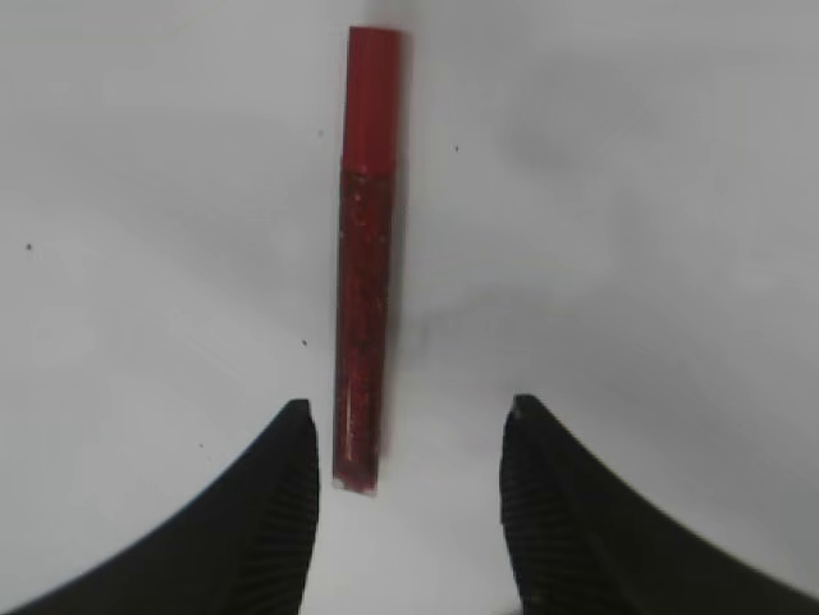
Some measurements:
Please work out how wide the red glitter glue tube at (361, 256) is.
1.5 centimeters
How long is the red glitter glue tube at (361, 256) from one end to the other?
I'd guess 12.9 centimeters.
